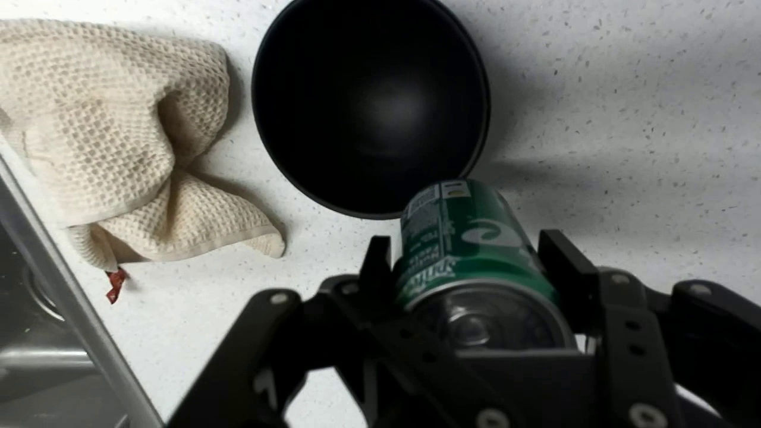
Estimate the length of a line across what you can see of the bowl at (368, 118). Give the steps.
Actual size ~ 11.6 cm
Edges: (252, 109), (491, 109)
Size in the image = 491 - 252 = 239 px
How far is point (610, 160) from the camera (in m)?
0.268
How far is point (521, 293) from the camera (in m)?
0.125
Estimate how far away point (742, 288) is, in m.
0.292
